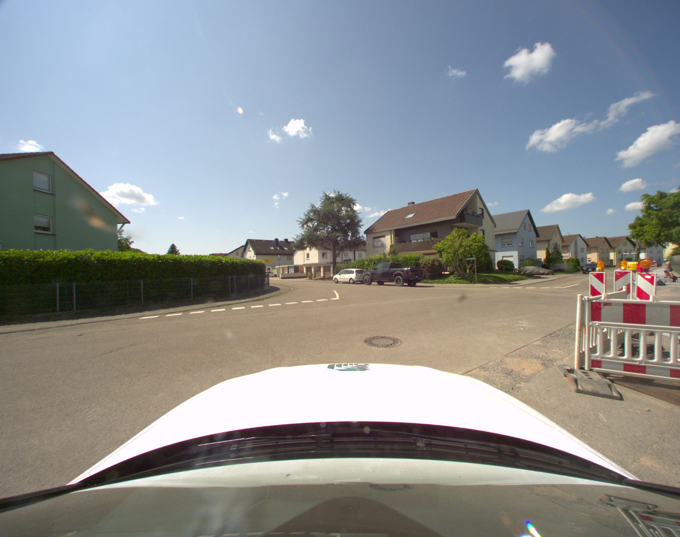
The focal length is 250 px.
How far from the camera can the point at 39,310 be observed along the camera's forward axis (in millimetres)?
9430

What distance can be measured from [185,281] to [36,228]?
12538 millimetres

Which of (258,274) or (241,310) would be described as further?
(258,274)

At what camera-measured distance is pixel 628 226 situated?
24.3 meters

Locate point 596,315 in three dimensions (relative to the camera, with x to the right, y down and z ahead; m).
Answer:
(3.29, 0.63, 3.31)

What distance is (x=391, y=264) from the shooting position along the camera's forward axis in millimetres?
22380

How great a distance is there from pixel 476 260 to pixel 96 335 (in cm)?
2449

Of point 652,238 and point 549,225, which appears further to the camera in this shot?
point 549,225

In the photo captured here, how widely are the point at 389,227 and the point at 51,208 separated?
3082cm

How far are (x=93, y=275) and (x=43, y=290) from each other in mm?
1393

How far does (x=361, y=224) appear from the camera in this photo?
1553 inches

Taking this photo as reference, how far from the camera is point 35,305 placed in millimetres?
9336

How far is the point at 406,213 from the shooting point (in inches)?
1409

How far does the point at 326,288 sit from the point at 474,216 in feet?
66.3

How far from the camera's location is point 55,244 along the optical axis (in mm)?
17394

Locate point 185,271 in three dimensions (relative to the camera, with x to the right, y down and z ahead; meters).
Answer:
(-8.32, 0.22, 13.32)

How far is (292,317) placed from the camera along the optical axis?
25.2ft

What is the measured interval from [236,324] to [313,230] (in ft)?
98.5

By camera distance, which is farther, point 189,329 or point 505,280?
point 505,280

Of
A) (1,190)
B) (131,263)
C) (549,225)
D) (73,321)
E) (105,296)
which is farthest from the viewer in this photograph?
(549,225)

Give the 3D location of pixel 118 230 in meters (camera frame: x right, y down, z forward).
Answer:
(-19.86, -3.12, 22.35)

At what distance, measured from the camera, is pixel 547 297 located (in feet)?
34.8

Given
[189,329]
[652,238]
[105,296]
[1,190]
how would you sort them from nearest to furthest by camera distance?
1. [189,329]
2. [105,296]
3. [1,190]
4. [652,238]
